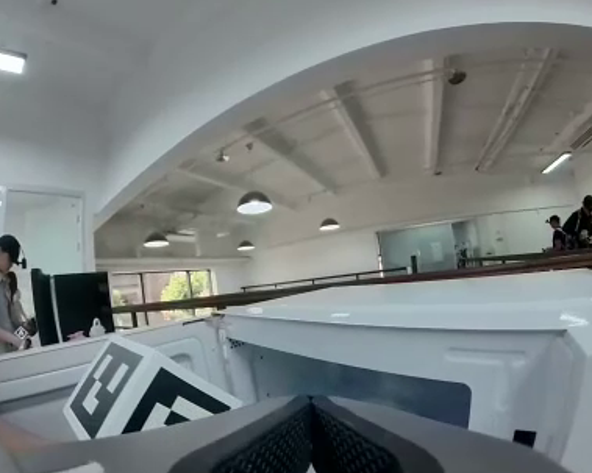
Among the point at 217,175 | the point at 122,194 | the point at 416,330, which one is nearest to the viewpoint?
the point at 416,330

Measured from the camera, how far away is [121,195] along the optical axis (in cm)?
229.5

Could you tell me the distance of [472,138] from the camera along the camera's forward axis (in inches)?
149.41

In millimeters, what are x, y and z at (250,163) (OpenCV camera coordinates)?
(-806, -1314, 4194)

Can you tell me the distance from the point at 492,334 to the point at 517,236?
19.235 ft

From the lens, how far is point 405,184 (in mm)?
5006

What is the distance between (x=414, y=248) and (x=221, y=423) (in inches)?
210.63

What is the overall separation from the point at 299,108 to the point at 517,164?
15.966 feet

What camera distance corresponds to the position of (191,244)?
5.25 meters

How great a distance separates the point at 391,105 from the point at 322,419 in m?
4.29

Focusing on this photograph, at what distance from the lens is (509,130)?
323.6 cm

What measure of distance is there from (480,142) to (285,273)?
16.595 ft

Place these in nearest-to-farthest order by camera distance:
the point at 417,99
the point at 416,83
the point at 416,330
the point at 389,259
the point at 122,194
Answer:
1. the point at 416,330
2. the point at 122,194
3. the point at 416,83
4. the point at 417,99
5. the point at 389,259

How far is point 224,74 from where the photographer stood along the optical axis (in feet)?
5.23

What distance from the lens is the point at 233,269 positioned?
553.3 cm

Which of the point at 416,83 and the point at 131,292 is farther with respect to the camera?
the point at 131,292

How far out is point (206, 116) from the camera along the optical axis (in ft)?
5.27

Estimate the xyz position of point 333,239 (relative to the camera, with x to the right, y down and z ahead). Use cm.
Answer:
(82.8, 6.1, 519.7)

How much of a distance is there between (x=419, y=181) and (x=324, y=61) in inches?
177.64

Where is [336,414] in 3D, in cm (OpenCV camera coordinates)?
(1.6, 7.1, 7.8)

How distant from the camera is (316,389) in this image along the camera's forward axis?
1.255ft

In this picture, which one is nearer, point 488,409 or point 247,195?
point 488,409

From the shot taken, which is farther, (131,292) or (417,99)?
(131,292)
